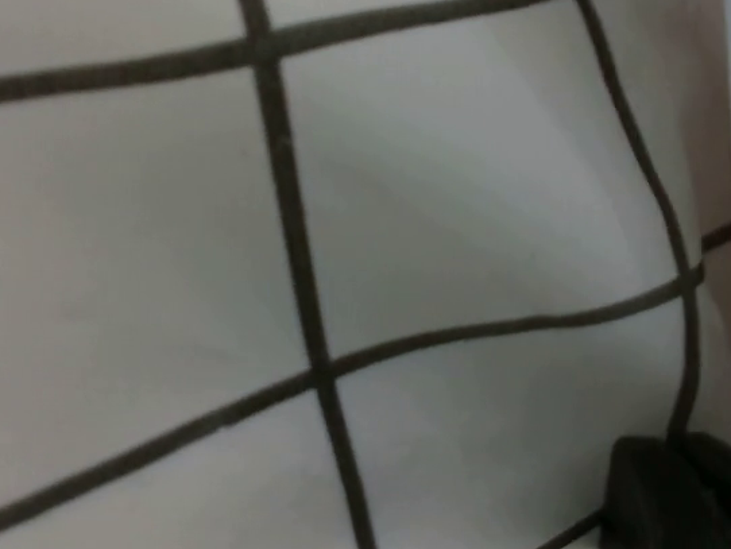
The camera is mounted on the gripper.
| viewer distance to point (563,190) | 129 mm |
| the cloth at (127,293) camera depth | 109 mm |
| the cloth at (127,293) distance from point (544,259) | 64 mm |
